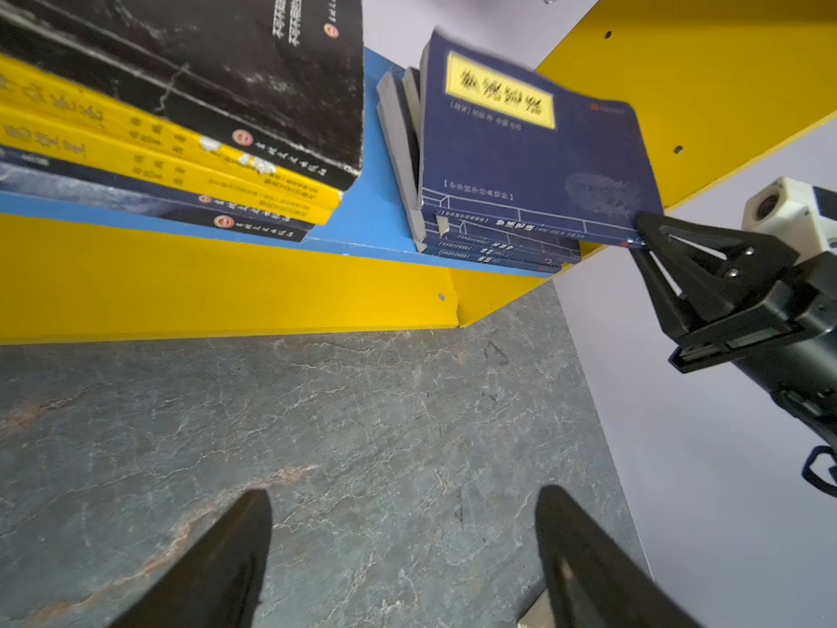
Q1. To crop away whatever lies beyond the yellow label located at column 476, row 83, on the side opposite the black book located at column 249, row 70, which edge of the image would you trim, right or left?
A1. right

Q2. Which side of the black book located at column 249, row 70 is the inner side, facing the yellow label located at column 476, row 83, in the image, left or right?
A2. right

